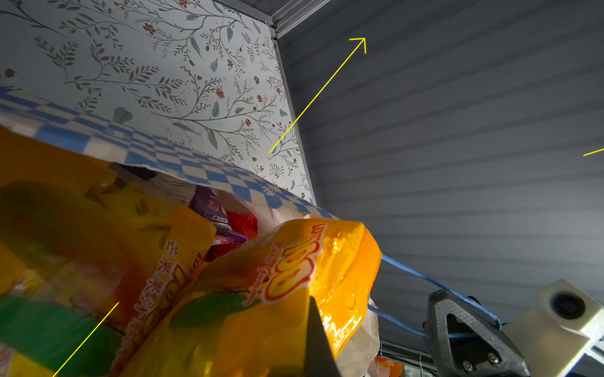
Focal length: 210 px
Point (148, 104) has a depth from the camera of 307 millimetres.
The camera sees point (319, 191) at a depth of 707 millimetres.
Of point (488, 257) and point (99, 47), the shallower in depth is point (99, 47).
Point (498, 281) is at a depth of 495 millimetres.
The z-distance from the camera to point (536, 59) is 373 millimetres.
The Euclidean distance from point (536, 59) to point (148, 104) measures 649 millimetres.
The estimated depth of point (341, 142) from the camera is 617 millimetres.
